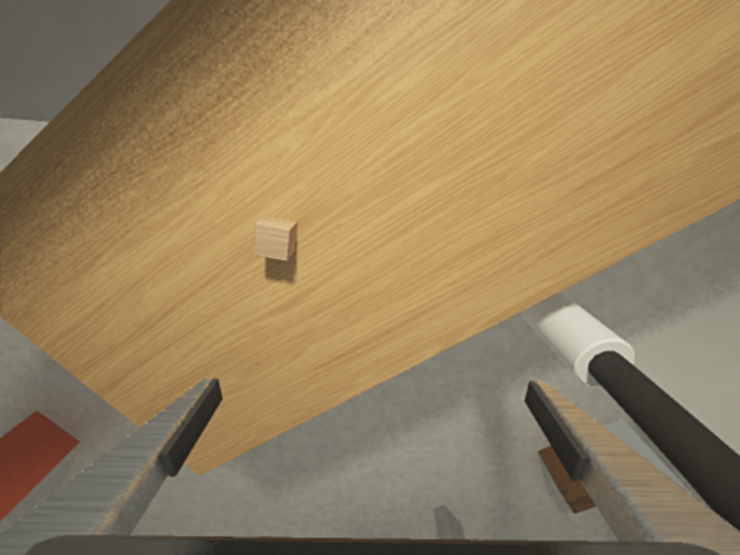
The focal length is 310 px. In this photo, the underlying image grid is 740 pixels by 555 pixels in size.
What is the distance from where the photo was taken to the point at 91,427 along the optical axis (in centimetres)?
178.3

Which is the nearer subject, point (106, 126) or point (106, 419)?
point (106, 126)

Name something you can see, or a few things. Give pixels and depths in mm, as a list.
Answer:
- block (275, 237): 389 mm

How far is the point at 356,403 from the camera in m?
1.694

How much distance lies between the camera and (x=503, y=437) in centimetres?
177.4

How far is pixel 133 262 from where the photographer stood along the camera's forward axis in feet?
1.474

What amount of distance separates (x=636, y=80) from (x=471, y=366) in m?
1.424

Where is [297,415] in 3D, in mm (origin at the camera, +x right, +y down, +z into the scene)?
(-131, 247, 557)

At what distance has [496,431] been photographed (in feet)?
5.768

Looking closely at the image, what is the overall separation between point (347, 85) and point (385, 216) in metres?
0.158

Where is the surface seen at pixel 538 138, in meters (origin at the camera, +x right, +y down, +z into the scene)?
(0.206, -0.171, 0.381)

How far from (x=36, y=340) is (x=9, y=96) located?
0.524 metres

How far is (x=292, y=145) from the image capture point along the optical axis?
38.7 cm

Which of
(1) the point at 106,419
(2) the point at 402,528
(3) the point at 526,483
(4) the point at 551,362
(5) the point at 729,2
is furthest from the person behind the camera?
(2) the point at 402,528

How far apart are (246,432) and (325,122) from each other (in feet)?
1.783

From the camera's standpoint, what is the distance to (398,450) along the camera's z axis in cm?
182.4

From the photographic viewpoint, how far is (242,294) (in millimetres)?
466

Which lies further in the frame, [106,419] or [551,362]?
[106,419]
